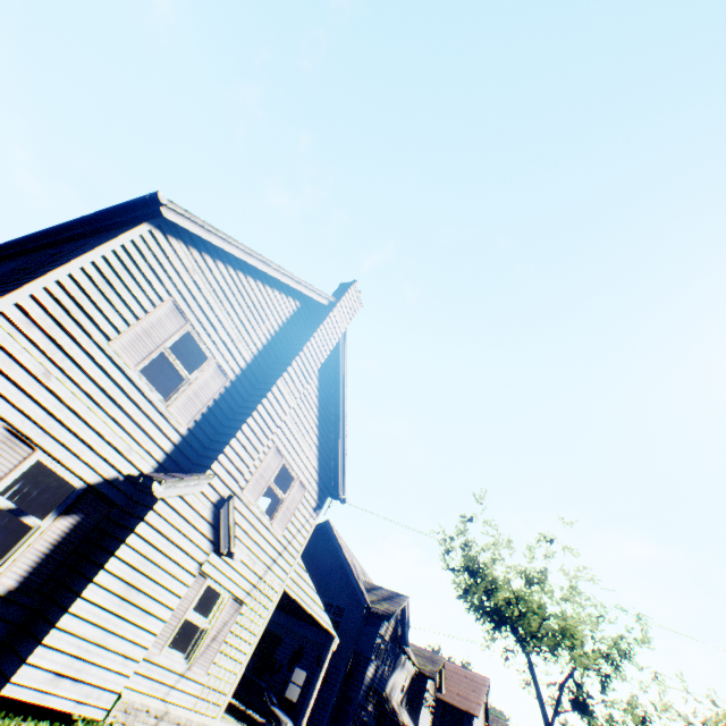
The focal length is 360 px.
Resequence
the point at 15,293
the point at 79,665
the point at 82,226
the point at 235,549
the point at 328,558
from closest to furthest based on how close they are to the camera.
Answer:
the point at 15,293
the point at 79,665
the point at 82,226
the point at 235,549
the point at 328,558

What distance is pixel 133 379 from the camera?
714 centimetres

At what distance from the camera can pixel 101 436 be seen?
667 cm

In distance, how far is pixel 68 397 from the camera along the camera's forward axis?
20.4 feet

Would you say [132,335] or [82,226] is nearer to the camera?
[132,335]

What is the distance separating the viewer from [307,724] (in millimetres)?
20047

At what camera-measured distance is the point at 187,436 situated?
26.9 ft

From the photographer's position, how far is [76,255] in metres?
6.78

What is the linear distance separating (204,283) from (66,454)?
14.3 ft

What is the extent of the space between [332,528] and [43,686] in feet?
78.5

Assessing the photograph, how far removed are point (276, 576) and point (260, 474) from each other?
3.38 meters

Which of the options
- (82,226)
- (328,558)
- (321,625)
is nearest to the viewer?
(82,226)

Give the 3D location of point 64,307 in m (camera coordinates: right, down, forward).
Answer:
(-5.04, -0.93, 6.12)

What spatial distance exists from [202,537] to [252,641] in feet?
14.9

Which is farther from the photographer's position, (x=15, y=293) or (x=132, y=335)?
(x=132, y=335)

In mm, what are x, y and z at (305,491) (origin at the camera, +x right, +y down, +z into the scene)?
(-1896, 4262, 12016)

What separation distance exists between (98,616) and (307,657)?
21.5 m

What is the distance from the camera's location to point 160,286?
7.57 metres

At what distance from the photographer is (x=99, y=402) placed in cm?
662

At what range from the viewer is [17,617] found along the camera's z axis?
5695mm

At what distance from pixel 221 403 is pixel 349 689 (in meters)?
21.8

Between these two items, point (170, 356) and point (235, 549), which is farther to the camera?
point (235, 549)

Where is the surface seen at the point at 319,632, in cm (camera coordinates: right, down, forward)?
(-173, 1069, 1441)
